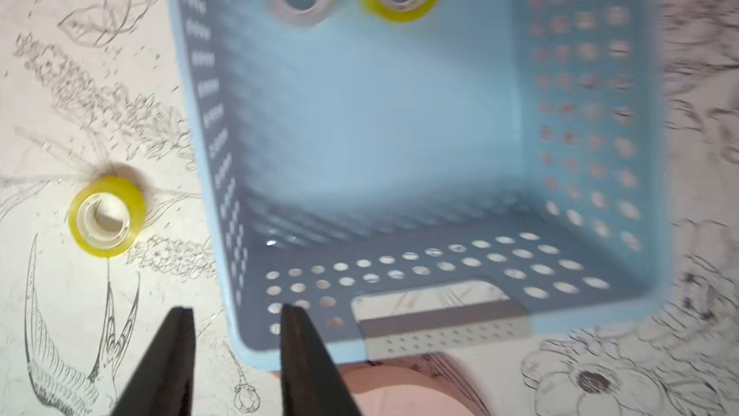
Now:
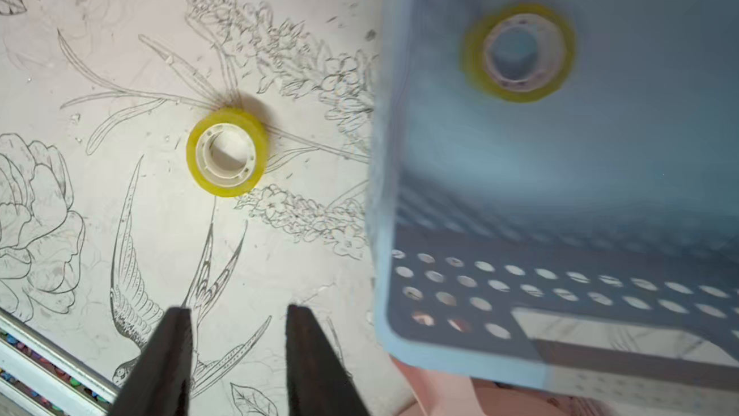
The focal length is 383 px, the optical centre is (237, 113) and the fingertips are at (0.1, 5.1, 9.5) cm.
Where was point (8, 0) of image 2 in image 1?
out of view
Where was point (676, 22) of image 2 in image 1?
[424, 47]
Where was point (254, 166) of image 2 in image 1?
[130, 224]
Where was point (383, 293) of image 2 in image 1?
[232, 317]
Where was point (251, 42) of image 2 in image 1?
[113, 118]
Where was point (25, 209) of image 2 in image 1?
out of view
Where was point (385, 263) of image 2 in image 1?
[227, 291]
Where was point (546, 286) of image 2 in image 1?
[383, 271]
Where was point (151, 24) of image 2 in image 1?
[24, 118]
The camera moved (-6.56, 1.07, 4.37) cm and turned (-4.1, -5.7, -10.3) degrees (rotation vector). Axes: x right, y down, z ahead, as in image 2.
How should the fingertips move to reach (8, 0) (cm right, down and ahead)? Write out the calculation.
Same point in image 1: out of view, so can't triangulate
Depth by eye ≈ 25.2 cm
Right of the camera ≈ -15.1 cm
Down from the camera ≈ -6.9 cm
From the fingertips = (right, down, depth) - fingertips = (-15.1, -6.9, 25.2) - (0.1, 5.1, 9.5) = (-15.2, -12.0, 15.7) cm
Between the fingers? no
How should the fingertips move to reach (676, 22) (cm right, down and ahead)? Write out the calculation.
Same point in image 1: (424, 47)
Lens distortion: small
Corrected for the turn = (424, 47) rotated by (4.1, 5.7, 10.3) degrees = (489, 55)
Disparity in x = 489 - 676 = -187 px
Pixels from centre = 489 - 237 = 252 px
Depth = (focal length × move right - pixels from centre × move ahead) / disparity = (383 × (-6.56) - 252 × 4.37) / (-187) = (-2512.48 - 1101.24) / (-187) = -3613.72 / (-187) = 19.3 cm
Right of the camera ≈ 22.2 cm
Down from the camera ≈ -4.3 cm
From the fingertips = (right, down, depth) - fingertips = (22.2, -4.3, 19.3) - (0.1, 5.1, 9.5) = (22.1, -9.4, 9.8) cm
Between the fingers? no
